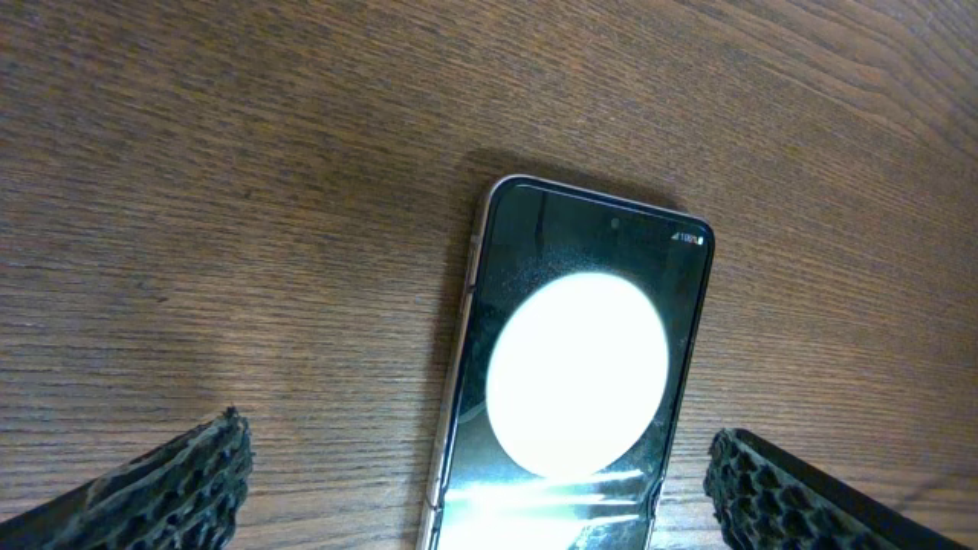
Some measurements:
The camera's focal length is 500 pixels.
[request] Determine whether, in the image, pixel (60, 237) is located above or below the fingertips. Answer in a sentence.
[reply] In the image, pixel (60, 237) is above the fingertips.
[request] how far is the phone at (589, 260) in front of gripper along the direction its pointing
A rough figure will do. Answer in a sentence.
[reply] The forward distance from the fingertips along the approach axis to the phone at (589, 260) is 2 inches.
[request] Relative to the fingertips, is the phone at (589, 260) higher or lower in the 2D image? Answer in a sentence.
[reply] The phone at (589, 260) is higher in the 2D image.
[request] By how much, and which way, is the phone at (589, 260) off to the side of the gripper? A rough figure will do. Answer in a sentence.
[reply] Measured sideways from the fingers, the position of the phone at (589, 260) is 1 inch right.
